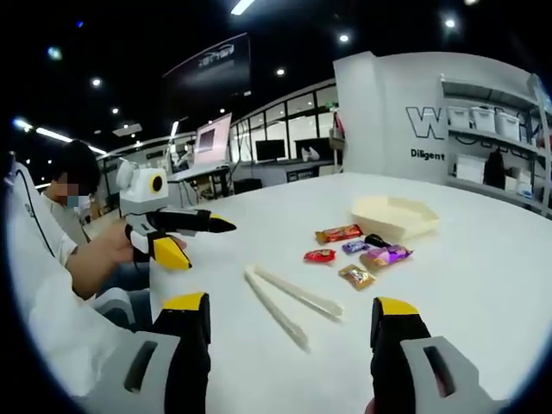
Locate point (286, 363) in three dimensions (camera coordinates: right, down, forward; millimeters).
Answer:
(0, 122, 114)

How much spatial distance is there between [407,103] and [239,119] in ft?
15.403

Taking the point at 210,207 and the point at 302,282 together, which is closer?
the point at 302,282

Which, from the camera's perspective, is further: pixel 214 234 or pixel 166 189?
pixel 214 234

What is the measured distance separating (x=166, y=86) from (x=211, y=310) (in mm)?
1184

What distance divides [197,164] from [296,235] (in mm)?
796

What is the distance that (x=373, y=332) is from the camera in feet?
0.252

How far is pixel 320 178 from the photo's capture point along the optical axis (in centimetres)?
98.8

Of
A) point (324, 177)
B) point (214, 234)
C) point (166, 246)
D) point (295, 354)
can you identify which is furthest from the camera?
point (324, 177)

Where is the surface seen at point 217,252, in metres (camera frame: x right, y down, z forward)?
(-0.123, 0.066, 0.305)

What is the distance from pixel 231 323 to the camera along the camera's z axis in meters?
0.158

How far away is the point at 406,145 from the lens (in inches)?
81.40

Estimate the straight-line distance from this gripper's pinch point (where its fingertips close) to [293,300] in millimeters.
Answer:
73

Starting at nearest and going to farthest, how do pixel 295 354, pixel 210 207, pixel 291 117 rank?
pixel 295 354
pixel 210 207
pixel 291 117

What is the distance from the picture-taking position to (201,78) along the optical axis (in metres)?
0.620

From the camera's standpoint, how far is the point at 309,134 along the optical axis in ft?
12.806

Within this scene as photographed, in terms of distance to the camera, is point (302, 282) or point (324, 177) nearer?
point (302, 282)

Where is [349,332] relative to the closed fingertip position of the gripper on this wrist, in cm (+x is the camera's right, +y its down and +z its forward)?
(4.7, 5.4, 1.0)

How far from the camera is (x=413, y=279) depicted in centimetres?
18.5

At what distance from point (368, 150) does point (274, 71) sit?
103.00 inches

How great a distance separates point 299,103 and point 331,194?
163.93 inches

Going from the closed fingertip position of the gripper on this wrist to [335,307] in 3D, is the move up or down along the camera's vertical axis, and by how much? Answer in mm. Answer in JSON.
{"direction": "down", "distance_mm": 42}

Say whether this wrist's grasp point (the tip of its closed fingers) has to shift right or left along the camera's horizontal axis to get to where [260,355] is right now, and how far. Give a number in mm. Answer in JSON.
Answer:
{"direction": "left", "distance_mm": 35}

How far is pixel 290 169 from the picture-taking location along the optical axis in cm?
233.1

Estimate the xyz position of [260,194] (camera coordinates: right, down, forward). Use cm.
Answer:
(-10.4, -8.4, 72.0)

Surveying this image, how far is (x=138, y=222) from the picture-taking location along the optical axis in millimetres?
198

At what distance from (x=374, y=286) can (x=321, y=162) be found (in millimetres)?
2538
